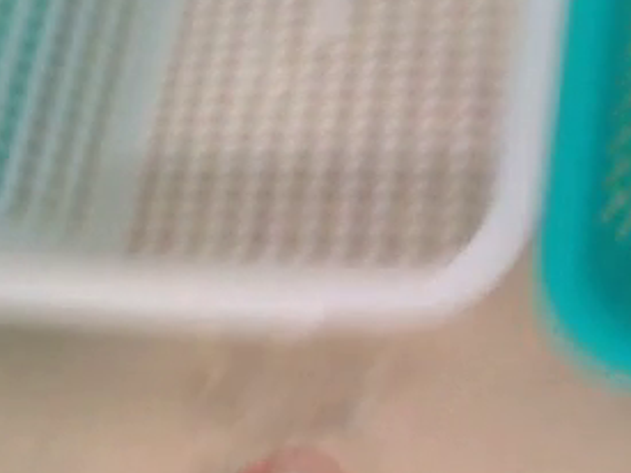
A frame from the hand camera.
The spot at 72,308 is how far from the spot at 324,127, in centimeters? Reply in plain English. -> Going straight from the spot at 324,127 to the spot at 72,308 covers 14.5 centimeters.
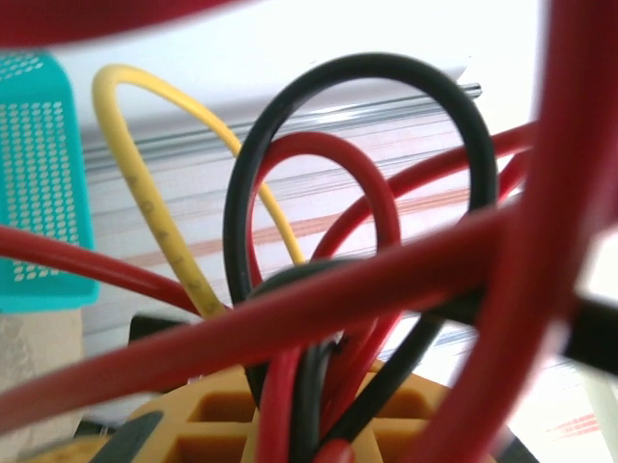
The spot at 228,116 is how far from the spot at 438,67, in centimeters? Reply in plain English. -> Going straight from the spot at 438,67 to the spot at 228,116 covers 51.8 centimeters.
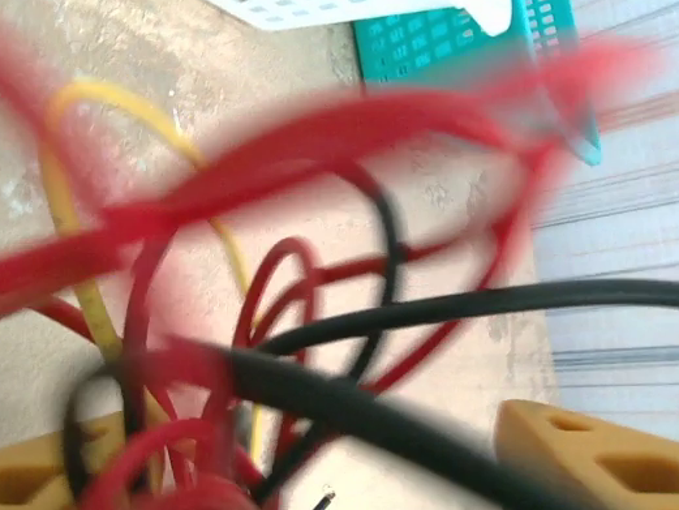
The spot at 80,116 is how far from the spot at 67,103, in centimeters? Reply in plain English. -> Going straight from the spot at 67,103 to the spot at 80,116 covers 0.5 centimeters.
